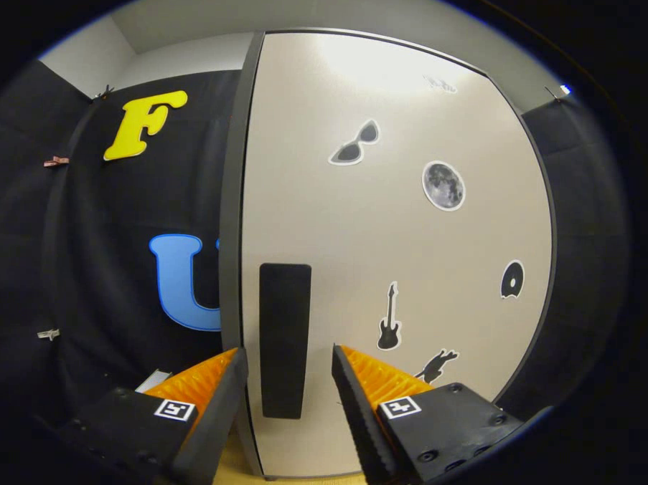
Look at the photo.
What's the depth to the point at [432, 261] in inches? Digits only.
6.7
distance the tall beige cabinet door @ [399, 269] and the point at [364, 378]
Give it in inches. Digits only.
3.7
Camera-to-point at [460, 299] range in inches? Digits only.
6.8
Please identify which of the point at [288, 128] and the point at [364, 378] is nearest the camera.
point at [364, 378]
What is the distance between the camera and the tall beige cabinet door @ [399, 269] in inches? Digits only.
6.6
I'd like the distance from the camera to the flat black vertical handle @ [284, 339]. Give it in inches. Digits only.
5.8
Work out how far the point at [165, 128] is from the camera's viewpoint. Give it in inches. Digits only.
21.3
